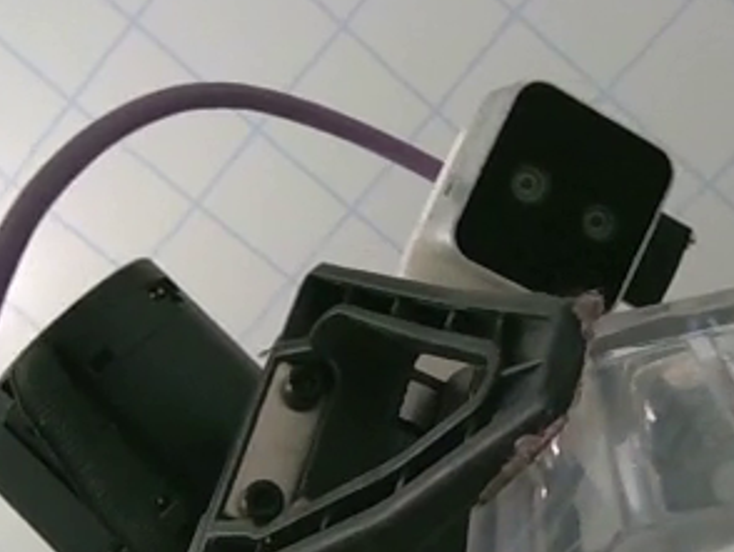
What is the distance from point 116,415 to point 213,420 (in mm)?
23

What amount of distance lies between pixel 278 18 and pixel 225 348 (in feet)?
1.337

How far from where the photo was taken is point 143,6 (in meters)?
0.636

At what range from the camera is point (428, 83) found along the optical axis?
2.037ft

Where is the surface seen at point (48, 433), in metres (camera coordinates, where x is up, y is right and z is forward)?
(-0.038, -0.076, 0.243)

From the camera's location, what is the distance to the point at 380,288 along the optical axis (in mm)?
158

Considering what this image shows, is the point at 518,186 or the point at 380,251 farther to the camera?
the point at 380,251

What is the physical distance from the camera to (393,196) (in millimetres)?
632

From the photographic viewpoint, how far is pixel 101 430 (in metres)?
0.242

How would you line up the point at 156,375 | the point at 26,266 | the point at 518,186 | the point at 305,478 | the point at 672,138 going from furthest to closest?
the point at 26,266 → the point at 672,138 → the point at 156,375 → the point at 518,186 → the point at 305,478

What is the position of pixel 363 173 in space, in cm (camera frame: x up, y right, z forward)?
(6.4, -0.1, 63.3)

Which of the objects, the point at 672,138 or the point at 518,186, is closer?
the point at 518,186

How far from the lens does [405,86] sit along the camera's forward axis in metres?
0.623

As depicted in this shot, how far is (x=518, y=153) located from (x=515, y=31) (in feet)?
1.391

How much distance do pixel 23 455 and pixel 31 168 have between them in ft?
1.430

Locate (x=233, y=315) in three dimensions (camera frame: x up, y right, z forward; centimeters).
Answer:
(-2.7, -8.6, 65.4)

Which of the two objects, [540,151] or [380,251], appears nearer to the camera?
[540,151]

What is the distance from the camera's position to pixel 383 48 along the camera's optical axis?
0.622 metres

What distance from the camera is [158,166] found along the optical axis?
2.126 feet

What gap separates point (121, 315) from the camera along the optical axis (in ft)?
0.806

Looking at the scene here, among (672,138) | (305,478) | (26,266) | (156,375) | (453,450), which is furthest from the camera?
(26,266)

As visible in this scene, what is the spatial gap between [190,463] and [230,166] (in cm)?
41.7

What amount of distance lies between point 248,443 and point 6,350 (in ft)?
1.831
